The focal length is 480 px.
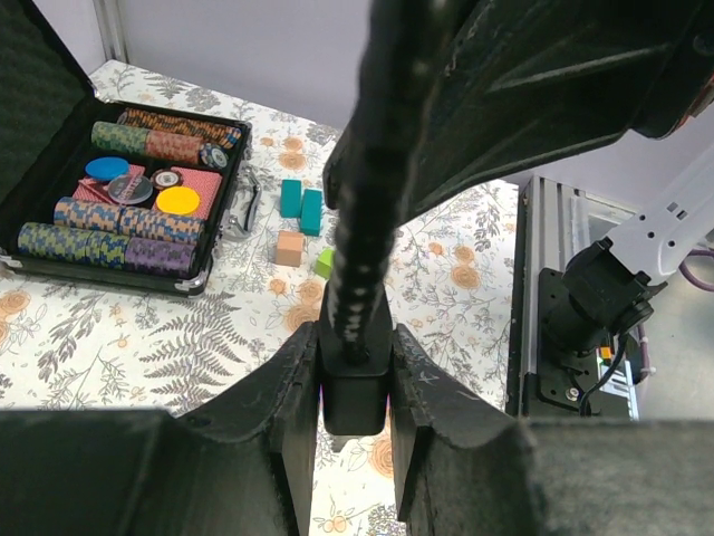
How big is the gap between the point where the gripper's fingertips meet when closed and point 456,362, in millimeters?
415

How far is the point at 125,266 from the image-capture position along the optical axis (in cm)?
50.5

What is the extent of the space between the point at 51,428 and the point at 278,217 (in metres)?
0.612

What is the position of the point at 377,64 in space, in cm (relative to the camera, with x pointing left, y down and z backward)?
(-0.2, -2.2, -5.2)

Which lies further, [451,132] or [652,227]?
[652,227]

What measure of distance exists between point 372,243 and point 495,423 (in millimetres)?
33

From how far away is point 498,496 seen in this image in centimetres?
4.2

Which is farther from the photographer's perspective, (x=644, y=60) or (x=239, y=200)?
(x=239, y=200)

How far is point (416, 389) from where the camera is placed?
0.301 ft

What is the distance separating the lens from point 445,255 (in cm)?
64.4

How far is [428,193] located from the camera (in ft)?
0.344

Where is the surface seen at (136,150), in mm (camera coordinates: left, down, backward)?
(286, -153, -623)

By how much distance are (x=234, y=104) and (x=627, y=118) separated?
2.446ft

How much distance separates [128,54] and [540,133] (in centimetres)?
89.0

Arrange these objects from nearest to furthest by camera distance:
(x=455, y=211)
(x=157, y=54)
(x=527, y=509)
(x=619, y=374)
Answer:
(x=527, y=509) < (x=619, y=374) < (x=455, y=211) < (x=157, y=54)

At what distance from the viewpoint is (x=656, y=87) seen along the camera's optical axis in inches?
4.52

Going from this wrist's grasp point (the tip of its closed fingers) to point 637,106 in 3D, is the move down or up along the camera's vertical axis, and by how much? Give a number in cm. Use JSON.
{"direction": "up", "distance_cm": 6.0}

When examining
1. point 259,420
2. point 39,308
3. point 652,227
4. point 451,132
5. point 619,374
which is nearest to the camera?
point 259,420

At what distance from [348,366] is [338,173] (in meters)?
0.047

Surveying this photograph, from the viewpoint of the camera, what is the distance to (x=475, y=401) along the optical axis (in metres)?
0.086

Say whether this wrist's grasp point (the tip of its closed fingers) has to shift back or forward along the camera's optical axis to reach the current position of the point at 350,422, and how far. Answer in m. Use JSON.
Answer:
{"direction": "back", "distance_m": 0.024}

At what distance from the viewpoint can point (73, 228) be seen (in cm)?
51.3

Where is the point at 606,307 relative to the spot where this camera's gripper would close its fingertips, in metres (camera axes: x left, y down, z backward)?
(-0.249, 0.019, -0.324)

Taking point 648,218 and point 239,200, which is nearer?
point 648,218

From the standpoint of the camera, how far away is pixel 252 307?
1.764ft

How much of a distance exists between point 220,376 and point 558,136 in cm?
43.0

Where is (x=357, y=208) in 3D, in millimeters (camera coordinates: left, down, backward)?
(0, -8, -68)
